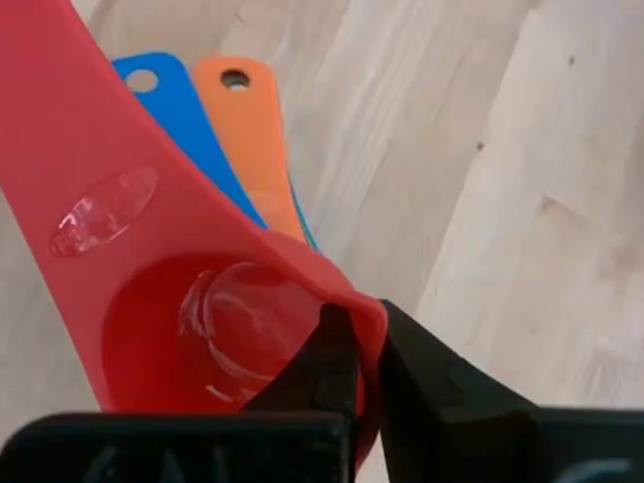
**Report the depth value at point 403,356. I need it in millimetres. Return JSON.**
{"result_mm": 75}

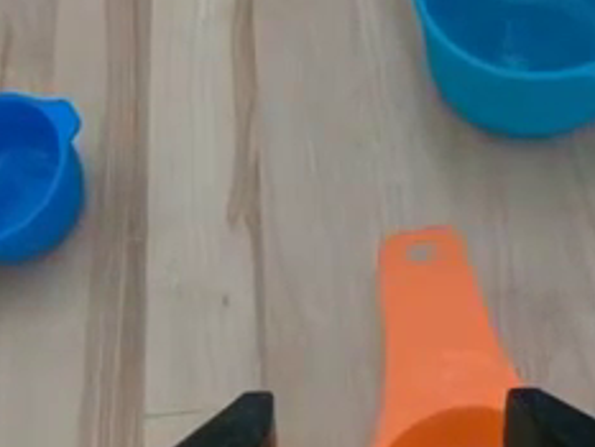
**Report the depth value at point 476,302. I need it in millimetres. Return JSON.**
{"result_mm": 260}

